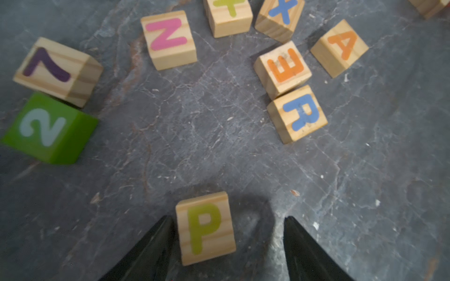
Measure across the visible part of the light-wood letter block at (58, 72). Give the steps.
Physical span ~ 2.9 cm
Edge pixels: (50, 94), (68, 47)
Apparent span = sqrt((68 - 50)**2 + (94 - 47)**2) = 50 px
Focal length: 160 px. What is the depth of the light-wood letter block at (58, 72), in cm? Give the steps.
Distance from the camera = focal length * physical span / apparent span = 160 * 2.9 / 50 = 9.3 cm
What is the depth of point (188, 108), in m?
0.112
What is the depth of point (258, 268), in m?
0.101
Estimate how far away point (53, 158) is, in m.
0.084
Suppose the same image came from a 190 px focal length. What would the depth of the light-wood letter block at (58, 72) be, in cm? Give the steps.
Distance from the camera = focal length * physical span / apparent span = 190 * 2.9 / 50 = 11.0 cm
